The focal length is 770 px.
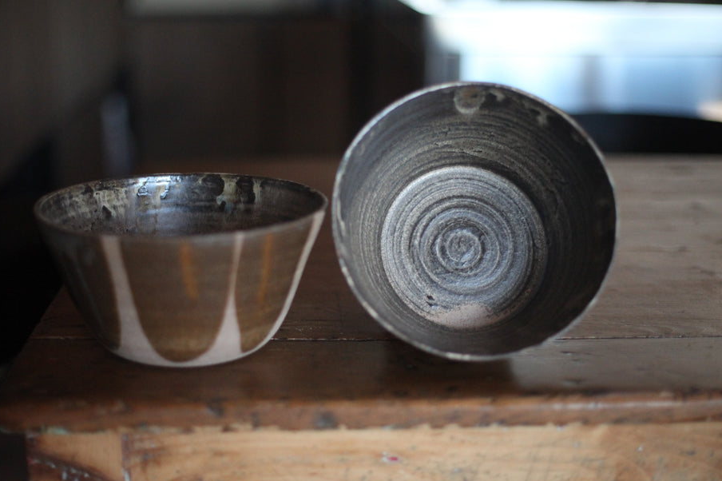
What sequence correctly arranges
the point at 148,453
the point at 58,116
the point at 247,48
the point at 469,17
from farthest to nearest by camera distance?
the point at 247,48 > the point at 58,116 > the point at 469,17 > the point at 148,453

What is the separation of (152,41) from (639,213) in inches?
144

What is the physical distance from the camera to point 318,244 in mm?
788

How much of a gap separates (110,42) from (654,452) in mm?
3723

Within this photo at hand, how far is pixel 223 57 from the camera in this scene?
4.16 metres

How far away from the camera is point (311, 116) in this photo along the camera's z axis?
4.23 meters

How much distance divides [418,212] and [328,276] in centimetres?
13

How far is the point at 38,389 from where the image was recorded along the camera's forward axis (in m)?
0.47

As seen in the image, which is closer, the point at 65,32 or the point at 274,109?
the point at 65,32

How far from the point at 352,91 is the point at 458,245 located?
3.66 meters

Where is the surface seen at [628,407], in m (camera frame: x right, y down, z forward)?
(0.17, 0.10, 0.48)

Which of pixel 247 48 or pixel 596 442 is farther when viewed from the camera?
pixel 247 48

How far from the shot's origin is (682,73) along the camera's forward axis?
2341 millimetres

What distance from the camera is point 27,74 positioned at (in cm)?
235

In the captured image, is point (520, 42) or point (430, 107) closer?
point (430, 107)

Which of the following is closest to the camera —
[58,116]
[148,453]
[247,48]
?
[148,453]

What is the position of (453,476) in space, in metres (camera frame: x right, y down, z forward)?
(0.06, 0.16, 0.51)

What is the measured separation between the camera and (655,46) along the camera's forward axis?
2278 millimetres

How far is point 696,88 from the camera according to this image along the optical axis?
2.36 meters

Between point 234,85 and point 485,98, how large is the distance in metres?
3.80

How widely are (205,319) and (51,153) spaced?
99.3 inches

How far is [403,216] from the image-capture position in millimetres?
595

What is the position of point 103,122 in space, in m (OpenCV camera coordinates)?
(-1.24, -0.57, 3.68)
